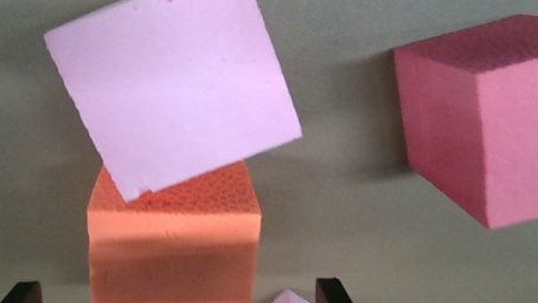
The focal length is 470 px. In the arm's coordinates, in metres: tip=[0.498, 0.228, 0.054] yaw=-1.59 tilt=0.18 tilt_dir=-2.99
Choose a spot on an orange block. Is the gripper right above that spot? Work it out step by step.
Orange block: pixel (174, 251)
Going straight down, the gripper lands at: (180, 285)
Offset right in the picture ≈ -0.001 m
Offset up in the picture ≈ 0.014 m
Picture right, in the arm's axes = (cos(yaw), sin(yaw)) = (cos(-1.59), sin(-1.59)) = (-0.019, -1.000)
Picture up, in the arm's axes = (-sin(yaw), cos(yaw)) = (1.000, -0.019)
Move = offset right · picture right + offset up · picture up = -0.001 · (-0.019, -1.000) + 0.014 · (1.000, -0.019) = (0.014, 0.001) m
Goal = tip + move = (0.498, 0.228) + (0.014, 0.001) = (0.512, 0.229) m
Distance to move = √(0.014² + 0.001²) = 0.014 m
Lined up (within 0.02 m)? 0.014 < 0.02, so yes
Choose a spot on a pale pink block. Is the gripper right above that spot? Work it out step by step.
Pale pink block: pixel (172, 72)
Going straight down, the gripper lands at: (180, 285)
Offset right in the picture ≈ 0.001 m
Offset up in the picture ≈ 0.076 m
Picture right, in the arm's axes = (cos(yaw), sin(yaw)) = (cos(-1.59), sin(-1.59)) = (-0.019, -1.000)
Picture up, in the arm's axes = (-sin(yaw), cos(yaw)) = (1.000, -0.019)
Move = offset right · picture right + offset up · picture up = 0.001 · (-0.019, -1.000) + 0.076 · (1.000, -0.019) = (0.076, -0.002) m
Goal = tip + move = (0.498, 0.228) + (0.076, -0.002) = (0.574, 0.226) m
Distance to move = √(0.076² + (-0.002)²) = 0.076 m
Lined up (within 0.02 m)? 0.076 ≥ 0.02, so no
